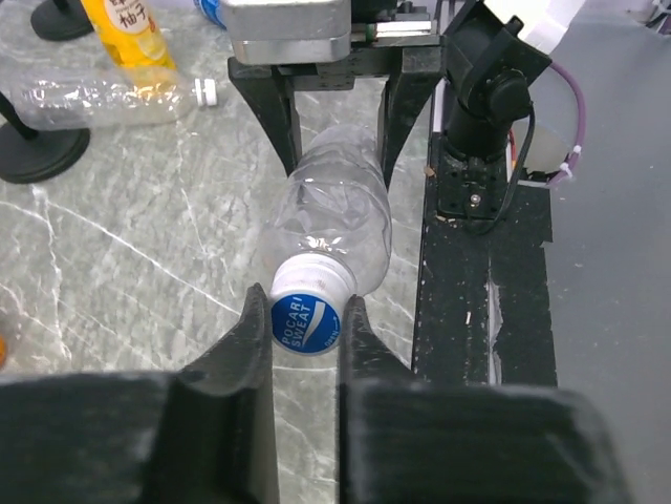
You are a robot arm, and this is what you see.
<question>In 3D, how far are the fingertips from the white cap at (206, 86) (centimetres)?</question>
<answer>43.1</answer>
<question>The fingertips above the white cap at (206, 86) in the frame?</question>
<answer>no</answer>
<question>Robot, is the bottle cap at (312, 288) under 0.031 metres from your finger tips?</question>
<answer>yes</answer>
